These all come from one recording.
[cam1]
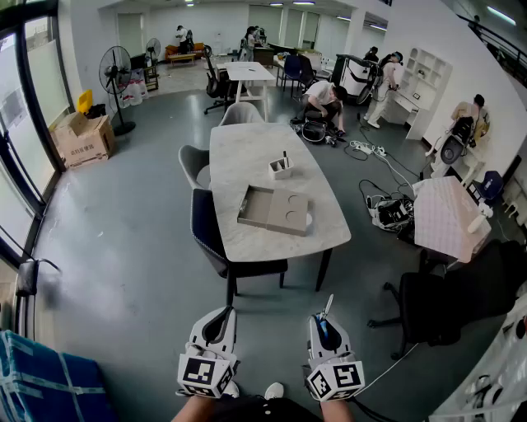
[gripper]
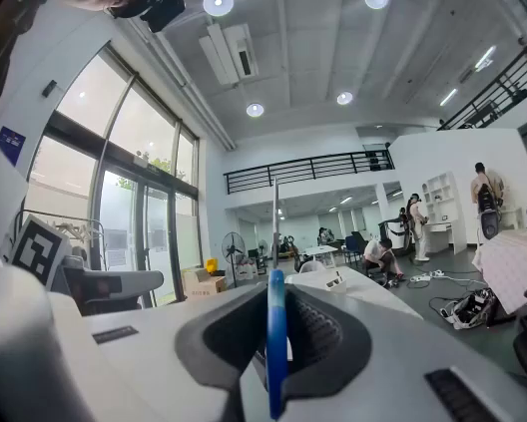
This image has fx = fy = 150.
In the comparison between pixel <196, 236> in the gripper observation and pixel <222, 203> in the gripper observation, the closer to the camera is pixel <196, 236> in the gripper observation.
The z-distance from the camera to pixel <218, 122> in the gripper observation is 3.93 meters.
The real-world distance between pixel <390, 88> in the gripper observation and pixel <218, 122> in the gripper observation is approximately 6.10 meters.
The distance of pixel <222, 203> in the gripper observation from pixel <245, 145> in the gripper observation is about 2.32 meters.
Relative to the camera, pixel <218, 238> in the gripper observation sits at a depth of 4.06 meters.
